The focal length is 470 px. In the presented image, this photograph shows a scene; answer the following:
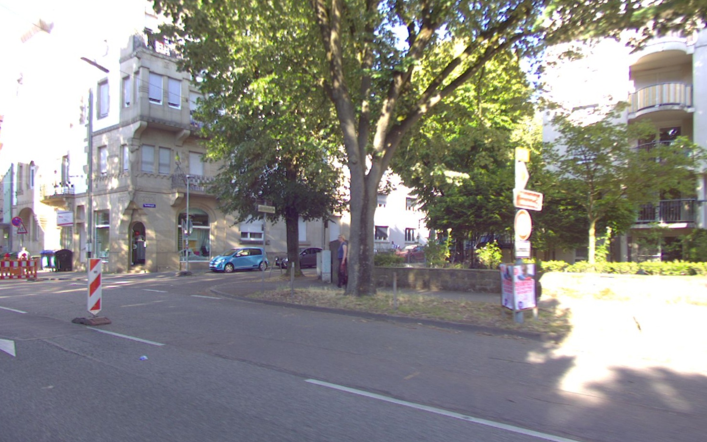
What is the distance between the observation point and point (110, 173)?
91.6ft

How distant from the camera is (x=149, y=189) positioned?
27.3 metres

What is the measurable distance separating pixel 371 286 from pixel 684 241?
18761mm

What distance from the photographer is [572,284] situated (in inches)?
500

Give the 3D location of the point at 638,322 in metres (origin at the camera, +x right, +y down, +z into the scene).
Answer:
(5.55, 1.93, 9.51)

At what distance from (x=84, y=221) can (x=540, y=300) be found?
30290 mm

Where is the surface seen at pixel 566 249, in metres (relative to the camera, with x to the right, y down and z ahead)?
(10.16, 1.34, 23.26)

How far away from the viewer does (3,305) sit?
13.6 meters

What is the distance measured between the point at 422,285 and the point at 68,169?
26990 millimetres

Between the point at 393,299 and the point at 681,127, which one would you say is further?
the point at 681,127

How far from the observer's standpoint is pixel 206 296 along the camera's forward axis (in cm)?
1594

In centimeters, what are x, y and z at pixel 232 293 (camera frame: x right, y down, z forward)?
(-420, 245, 1616)

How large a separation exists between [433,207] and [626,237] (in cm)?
1055

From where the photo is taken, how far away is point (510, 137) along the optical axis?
54.0 feet

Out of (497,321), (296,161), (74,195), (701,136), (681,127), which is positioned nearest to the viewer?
(497,321)

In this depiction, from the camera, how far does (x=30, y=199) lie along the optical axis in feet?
110

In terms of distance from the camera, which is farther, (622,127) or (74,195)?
(74,195)

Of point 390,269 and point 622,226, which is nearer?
point 390,269

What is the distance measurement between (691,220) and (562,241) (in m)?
5.28

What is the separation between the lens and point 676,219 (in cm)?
2458

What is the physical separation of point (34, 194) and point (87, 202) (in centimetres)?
716

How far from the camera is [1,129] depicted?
47.4 metres

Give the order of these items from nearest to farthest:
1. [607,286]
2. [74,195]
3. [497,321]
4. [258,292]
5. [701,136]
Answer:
1. [497,321]
2. [607,286]
3. [258,292]
4. [701,136]
5. [74,195]
